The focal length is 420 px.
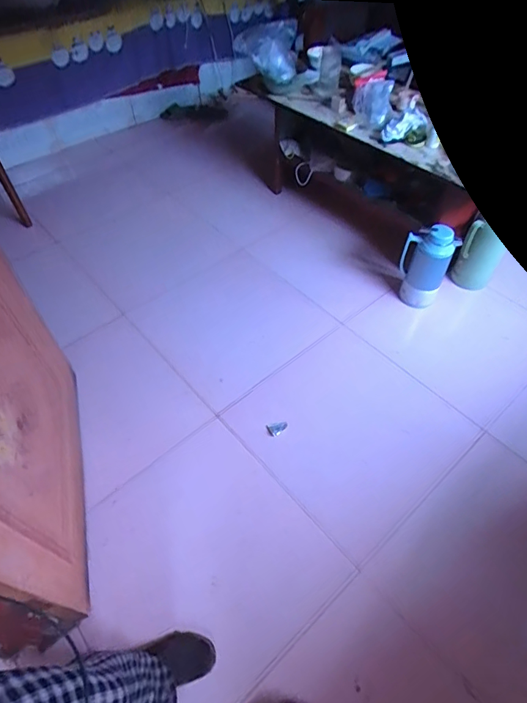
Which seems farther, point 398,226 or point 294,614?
point 398,226

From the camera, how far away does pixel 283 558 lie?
1111 mm

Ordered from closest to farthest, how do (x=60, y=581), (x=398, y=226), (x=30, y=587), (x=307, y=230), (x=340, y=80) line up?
(x=30, y=587) → (x=60, y=581) → (x=340, y=80) → (x=398, y=226) → (x=307, y=230)

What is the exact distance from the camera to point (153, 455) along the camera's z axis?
1285 mm

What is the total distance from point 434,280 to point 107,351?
1.199 m

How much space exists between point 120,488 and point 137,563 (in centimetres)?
20.7

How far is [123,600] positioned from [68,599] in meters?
0.180

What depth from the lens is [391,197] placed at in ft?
5.296

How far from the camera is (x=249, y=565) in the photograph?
1.108 metres

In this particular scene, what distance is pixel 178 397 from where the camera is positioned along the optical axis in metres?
1.431

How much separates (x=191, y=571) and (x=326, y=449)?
502mm

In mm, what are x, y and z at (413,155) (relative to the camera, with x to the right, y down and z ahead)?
(501, -655, 1414)

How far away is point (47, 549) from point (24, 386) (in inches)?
13.92

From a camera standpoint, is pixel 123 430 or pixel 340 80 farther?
pixel 340 80

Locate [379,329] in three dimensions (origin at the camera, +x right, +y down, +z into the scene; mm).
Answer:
(459, -88, 1668)

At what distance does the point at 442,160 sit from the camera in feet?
4.533

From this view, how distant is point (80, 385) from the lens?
1389 millimetres

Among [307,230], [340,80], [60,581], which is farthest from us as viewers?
[307,230]

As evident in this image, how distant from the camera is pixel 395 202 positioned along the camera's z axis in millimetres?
1612

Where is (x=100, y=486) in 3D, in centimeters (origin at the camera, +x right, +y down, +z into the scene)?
(-45.3, 37.7, 117.7)

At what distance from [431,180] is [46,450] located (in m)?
1.452

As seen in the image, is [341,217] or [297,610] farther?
[341,217]

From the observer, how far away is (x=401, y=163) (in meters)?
1.500
